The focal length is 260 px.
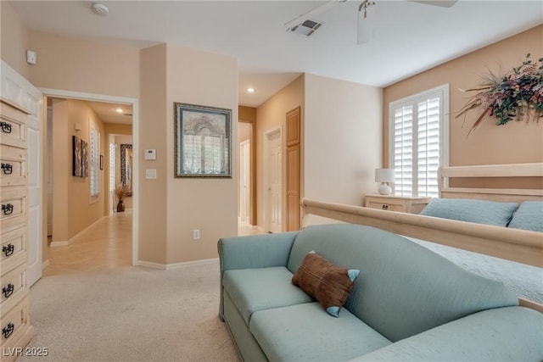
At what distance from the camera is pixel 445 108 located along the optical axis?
3.53 metres

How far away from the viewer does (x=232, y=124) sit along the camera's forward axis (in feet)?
11.6

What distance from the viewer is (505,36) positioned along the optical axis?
2.89 metres

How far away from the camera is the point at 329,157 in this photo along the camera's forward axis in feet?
13.6

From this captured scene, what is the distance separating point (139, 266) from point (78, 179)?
2785 millimetres

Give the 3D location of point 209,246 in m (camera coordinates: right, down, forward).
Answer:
(-0.81, 0.86, 3.44)

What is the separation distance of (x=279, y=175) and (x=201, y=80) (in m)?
2.22

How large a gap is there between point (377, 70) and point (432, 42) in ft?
2.86

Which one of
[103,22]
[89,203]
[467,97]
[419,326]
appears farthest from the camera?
[89,203]

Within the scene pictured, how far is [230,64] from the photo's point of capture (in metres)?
3.49

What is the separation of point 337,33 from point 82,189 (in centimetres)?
532

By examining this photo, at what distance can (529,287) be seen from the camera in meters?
1.15

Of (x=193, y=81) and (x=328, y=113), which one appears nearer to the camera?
(x=193, y=81)

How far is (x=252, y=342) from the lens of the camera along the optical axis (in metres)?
1.34

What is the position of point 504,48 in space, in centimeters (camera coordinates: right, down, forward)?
(262, -149, 294)

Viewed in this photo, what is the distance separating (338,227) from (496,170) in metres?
2.34

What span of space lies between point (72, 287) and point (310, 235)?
2483mm

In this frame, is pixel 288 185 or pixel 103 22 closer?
pixel 103 22

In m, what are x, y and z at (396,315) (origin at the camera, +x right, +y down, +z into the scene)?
(0.54, 0.58, 1.12)

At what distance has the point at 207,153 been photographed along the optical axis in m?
3.42

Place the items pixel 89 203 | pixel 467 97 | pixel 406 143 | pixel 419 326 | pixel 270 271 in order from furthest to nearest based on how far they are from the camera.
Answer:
pixel 89 203, pixel 406 143, pixel 467 97, pixel 270 271, pixel 419 326

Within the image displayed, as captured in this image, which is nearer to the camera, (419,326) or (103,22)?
(419,326)

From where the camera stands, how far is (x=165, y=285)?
2.72 meters
